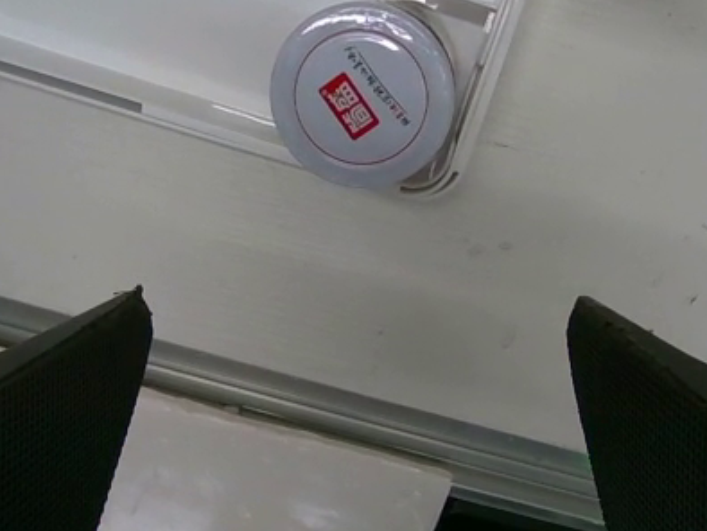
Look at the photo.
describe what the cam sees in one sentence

A round white lid with a red label sits at the corner of a clear and white plastic tray on a pale surface, with two dark gripper fingers at the left and right edges and a metal rail running along the lower part.

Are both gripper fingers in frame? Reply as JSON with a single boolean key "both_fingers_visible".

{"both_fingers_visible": true}

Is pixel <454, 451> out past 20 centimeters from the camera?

Yep.

